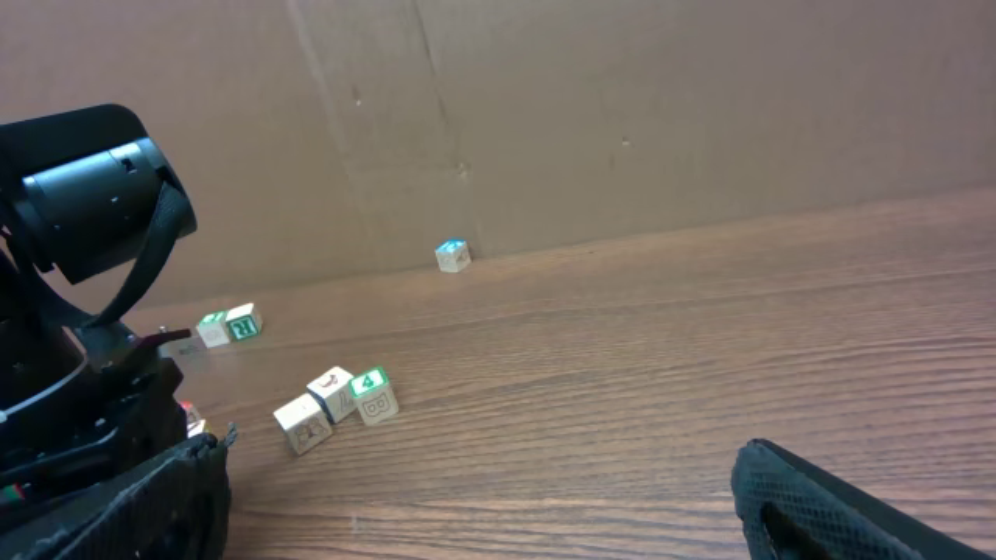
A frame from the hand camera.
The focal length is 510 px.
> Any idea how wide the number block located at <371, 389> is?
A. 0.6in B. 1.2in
B.
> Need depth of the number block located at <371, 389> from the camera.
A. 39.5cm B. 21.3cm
A.
